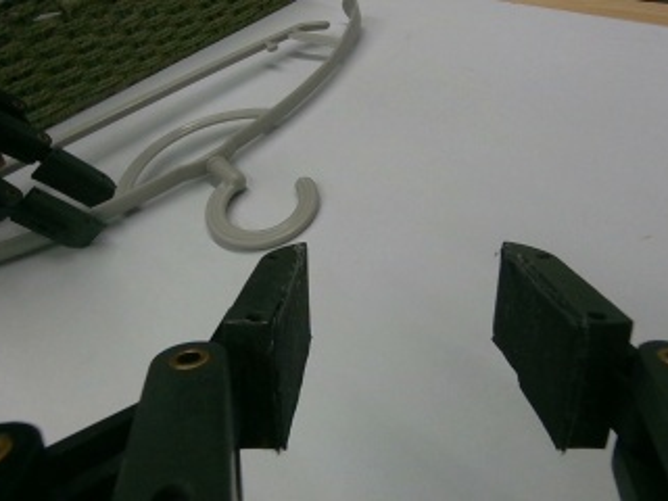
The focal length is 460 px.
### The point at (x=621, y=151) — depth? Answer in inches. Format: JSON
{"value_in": 9.7}

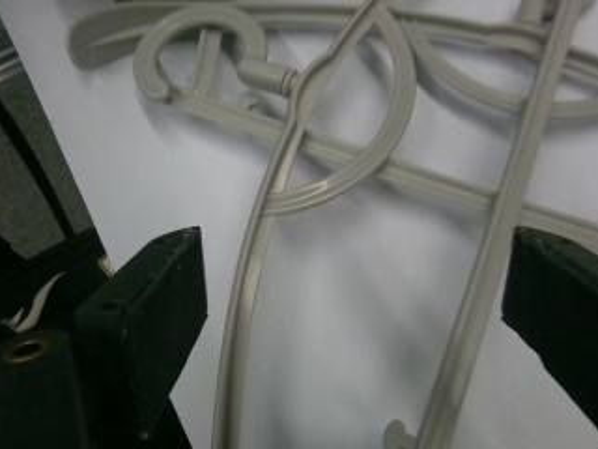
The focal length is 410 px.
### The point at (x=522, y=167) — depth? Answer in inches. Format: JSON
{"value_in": 6.5}

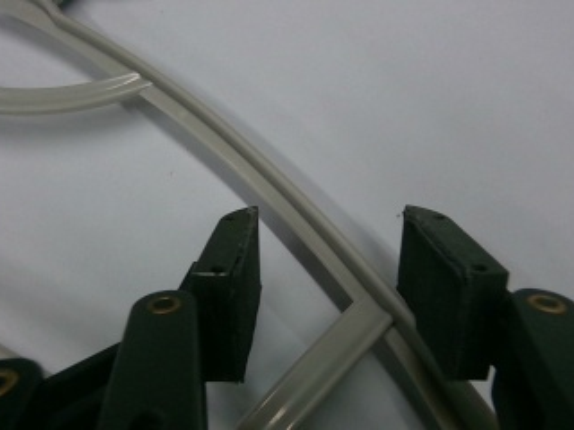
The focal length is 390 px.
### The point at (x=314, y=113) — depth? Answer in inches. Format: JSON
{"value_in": 5.4}

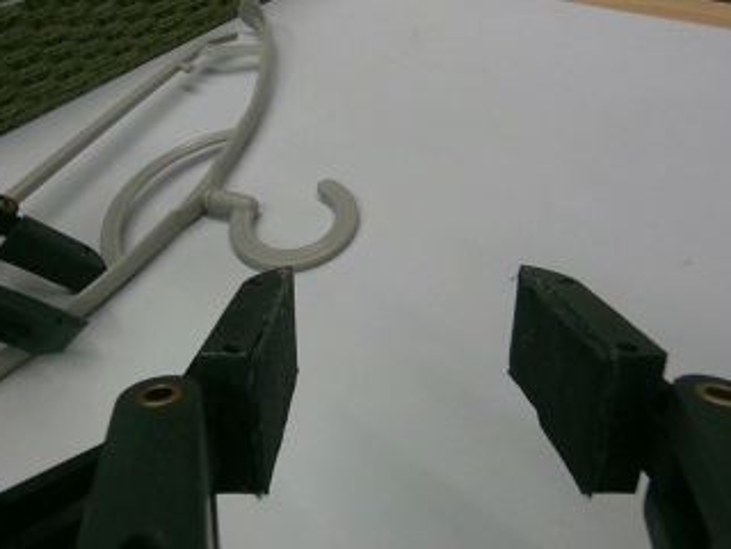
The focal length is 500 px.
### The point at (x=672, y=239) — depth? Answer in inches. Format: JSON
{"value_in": 8.6}

